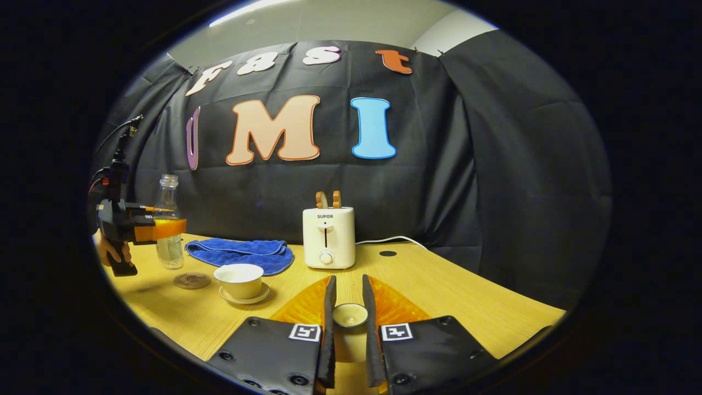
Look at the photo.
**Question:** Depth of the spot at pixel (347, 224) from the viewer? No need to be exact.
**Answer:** 43 cm

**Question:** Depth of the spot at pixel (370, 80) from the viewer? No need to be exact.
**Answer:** 65 cm

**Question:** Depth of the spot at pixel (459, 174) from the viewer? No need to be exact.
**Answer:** 62 cm

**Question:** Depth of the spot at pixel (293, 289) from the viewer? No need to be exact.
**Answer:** 31 cm

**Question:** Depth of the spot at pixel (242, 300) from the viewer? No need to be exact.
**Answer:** 21 cm

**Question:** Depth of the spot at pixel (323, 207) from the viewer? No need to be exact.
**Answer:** 53 cm

